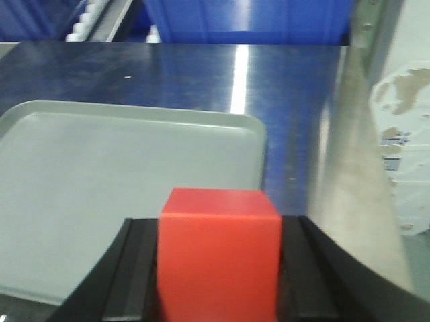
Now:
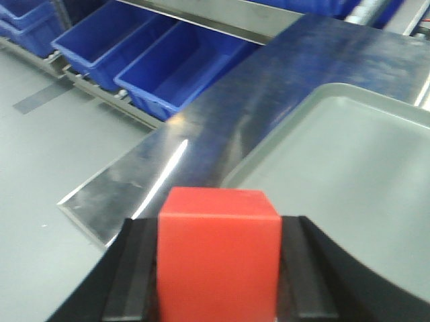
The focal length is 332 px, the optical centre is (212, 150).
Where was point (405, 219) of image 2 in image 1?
hidden
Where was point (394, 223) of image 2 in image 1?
hidden
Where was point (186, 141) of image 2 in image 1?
out of view
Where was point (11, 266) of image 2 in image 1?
out of view
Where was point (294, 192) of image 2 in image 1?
[112, 213]
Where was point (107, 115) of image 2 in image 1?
out of view
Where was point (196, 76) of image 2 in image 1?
hidden
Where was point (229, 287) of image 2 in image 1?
moved
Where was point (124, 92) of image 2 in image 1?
out of view
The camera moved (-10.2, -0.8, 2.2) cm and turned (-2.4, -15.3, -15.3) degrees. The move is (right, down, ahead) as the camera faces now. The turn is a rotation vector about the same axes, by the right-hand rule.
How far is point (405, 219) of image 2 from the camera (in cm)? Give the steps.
Match in image 1: hidden, so can't triangulate
Depth by eye: about 30.1 cm
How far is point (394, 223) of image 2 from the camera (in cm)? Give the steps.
Match in image 1: hidden, so can't triangulate
Depth by eye: about 30.0 cm
